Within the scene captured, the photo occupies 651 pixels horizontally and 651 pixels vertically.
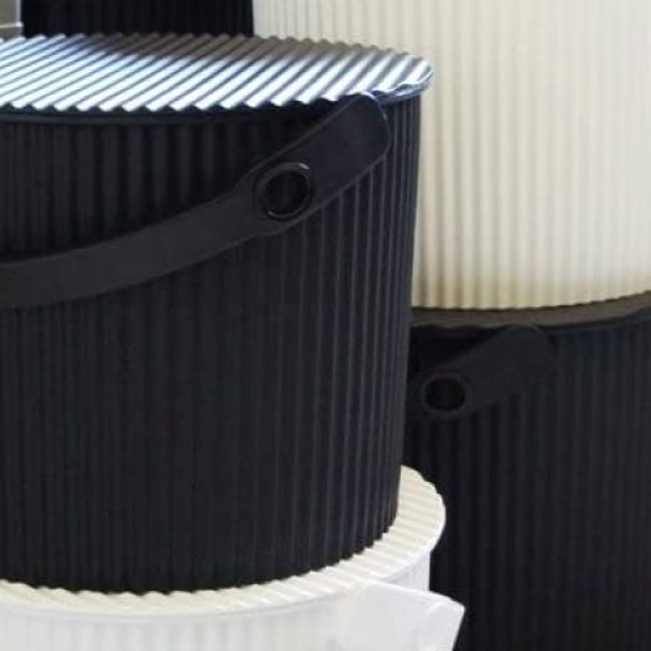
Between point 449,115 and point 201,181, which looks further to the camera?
point 449,115

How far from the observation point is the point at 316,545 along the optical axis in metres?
1.07

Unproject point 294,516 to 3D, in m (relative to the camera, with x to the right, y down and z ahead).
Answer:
(-0.02, 0.09, 1.05)

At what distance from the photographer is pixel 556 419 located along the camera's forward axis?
1.32 m

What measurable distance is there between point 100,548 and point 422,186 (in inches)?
15.2

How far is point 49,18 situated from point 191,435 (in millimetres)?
525

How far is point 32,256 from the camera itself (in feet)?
3.28

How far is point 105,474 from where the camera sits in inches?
40.2

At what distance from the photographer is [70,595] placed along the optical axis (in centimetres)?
103

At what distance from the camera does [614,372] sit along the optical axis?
1333 millimetres

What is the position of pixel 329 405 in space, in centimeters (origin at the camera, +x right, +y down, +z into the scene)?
(0, 4, 105)

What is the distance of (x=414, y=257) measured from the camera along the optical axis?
4.11 ft

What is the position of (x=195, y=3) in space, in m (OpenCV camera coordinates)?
(-0.09, -0.23, 1.52)

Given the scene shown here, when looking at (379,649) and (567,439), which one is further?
(567,439)

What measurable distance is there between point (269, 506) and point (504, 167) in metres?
0.35

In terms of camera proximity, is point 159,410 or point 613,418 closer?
point 159,410

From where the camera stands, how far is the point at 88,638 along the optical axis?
3.37 feet

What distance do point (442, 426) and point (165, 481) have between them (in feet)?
1.10

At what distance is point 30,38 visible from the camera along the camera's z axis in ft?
4.04

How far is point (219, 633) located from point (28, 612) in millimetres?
91

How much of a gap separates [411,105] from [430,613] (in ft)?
0.84
